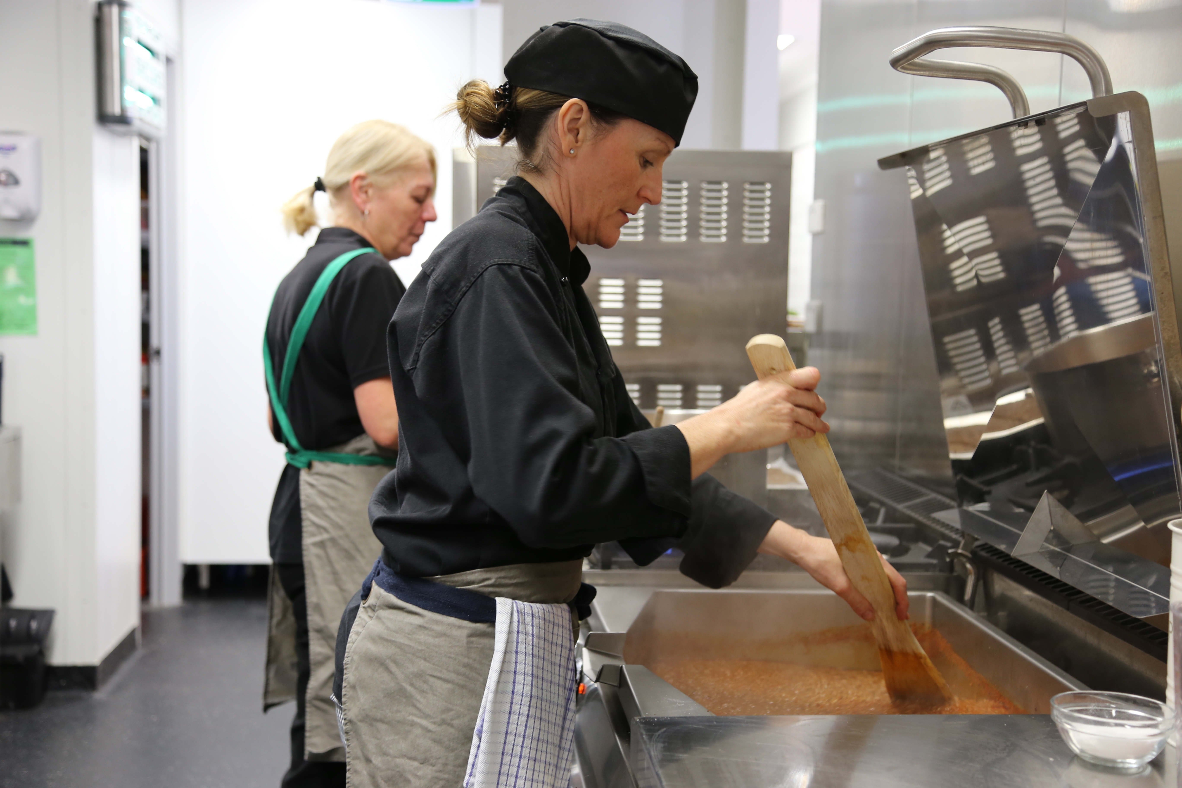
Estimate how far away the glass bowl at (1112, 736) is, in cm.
95.1
